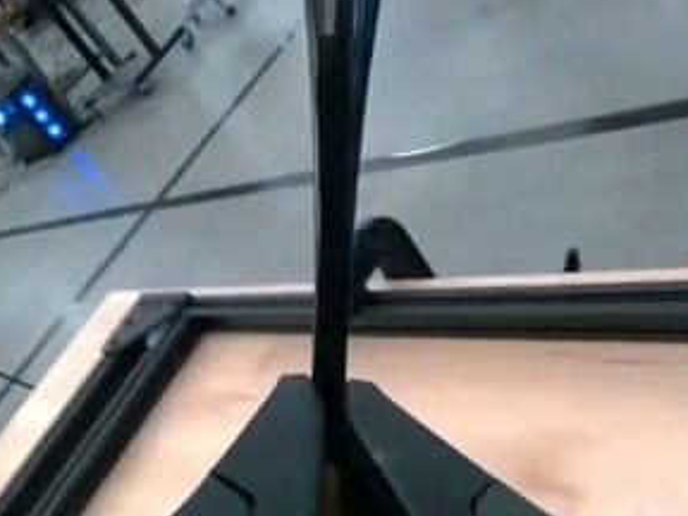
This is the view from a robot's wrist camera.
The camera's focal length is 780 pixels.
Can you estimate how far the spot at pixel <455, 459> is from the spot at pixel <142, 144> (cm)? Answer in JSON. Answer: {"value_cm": 408.8}
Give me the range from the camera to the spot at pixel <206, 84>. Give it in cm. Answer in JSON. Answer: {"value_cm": 410.3}
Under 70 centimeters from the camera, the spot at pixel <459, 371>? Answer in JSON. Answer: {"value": true}
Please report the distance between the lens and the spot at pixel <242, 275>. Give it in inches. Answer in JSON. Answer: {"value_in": 96.2}
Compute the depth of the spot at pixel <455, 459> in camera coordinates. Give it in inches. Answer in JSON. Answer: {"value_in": 3.1}
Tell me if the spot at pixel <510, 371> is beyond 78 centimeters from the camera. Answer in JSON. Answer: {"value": false}
